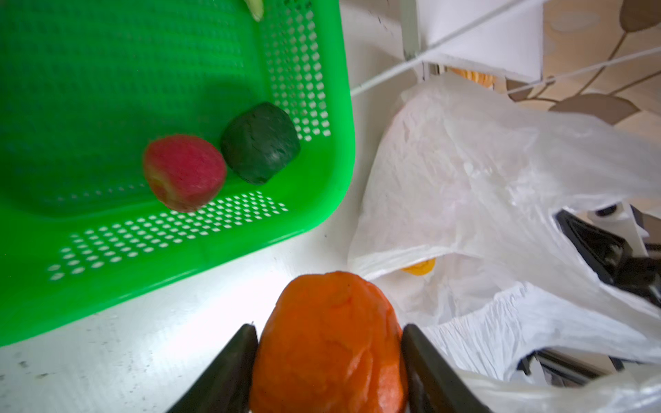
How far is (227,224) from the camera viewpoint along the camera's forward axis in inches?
6.24

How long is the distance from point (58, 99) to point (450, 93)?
0.31m

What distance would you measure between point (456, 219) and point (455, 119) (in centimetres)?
8.5

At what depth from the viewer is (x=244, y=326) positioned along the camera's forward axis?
0.09m

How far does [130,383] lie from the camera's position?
19.2cm

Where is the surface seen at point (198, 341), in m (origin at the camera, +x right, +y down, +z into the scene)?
(-0.126, 0.122, 0.221)

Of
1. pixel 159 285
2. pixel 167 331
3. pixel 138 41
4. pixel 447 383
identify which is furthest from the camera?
pixel 167 331

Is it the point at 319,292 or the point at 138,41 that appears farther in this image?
the point at 138,41

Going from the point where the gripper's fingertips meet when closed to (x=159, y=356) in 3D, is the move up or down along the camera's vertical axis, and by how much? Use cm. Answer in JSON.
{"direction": "down", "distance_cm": 7.3}

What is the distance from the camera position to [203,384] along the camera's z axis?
0.06 m

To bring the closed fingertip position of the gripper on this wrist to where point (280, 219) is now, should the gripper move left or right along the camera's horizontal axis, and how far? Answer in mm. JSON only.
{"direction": "left", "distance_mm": 35}

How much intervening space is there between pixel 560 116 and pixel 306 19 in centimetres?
20.3

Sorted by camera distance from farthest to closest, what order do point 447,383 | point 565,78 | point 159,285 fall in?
1. point 565,78
2. point 159,285
3. point 447,383

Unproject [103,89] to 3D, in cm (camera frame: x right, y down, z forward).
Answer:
(-16.9, -8.1, 17.1)

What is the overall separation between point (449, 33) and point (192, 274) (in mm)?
224

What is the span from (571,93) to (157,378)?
2.629 feet

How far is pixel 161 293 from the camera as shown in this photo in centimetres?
20.2

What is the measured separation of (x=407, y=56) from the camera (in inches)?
5.90

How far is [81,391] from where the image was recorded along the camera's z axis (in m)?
0.17

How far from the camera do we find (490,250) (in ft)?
0.63

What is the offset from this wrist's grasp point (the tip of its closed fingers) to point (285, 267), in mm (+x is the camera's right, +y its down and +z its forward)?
(-52, 16, 179)

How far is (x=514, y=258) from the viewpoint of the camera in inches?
7.06

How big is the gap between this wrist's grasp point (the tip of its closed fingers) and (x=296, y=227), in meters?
0.09

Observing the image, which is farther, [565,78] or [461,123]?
[565,78]

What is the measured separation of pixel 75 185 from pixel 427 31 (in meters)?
0.26

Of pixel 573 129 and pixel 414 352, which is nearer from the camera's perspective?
pixel 414 352

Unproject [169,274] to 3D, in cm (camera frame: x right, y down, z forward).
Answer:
(-8.8, 3.5, 12.5)
